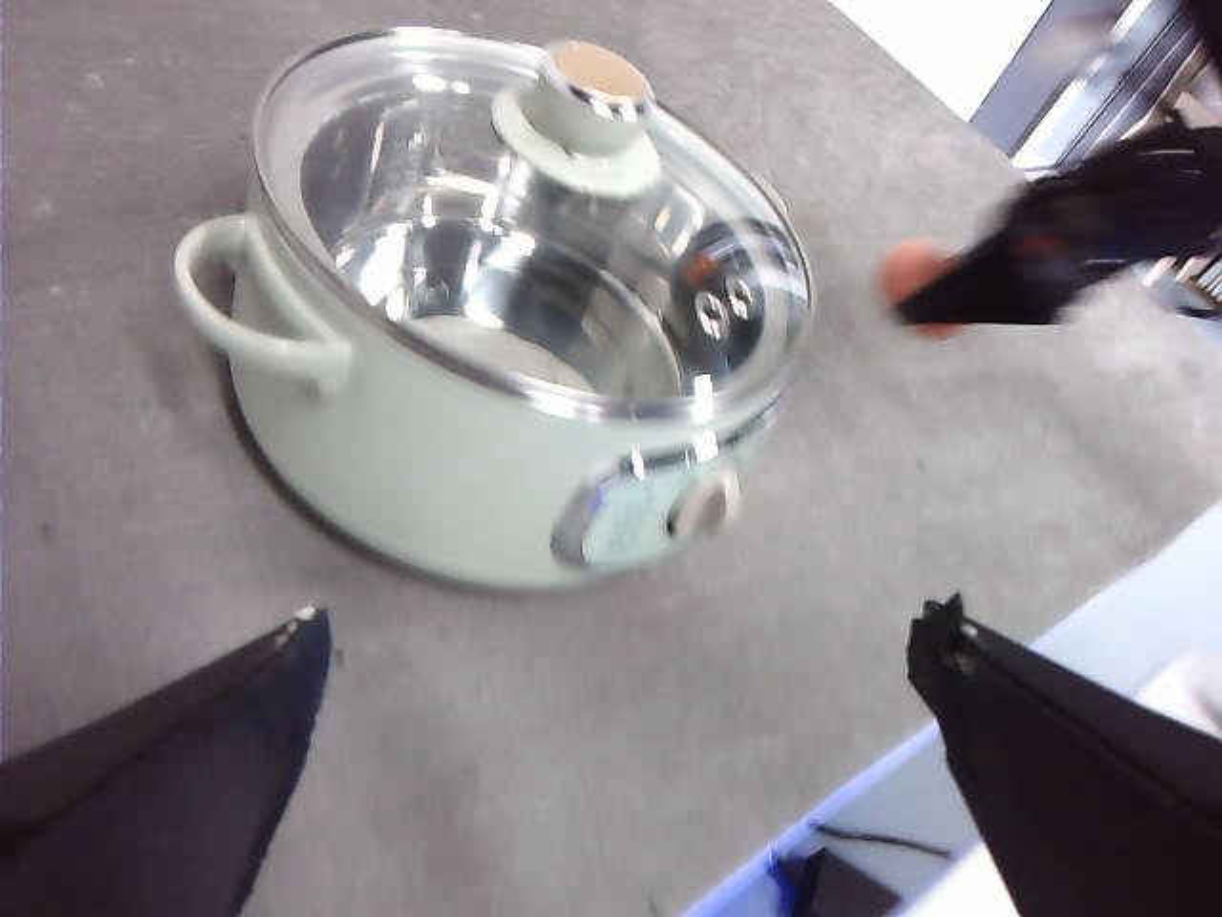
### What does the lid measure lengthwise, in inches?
9.4 inches end to end.

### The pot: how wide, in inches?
Around 8.5 inches across.

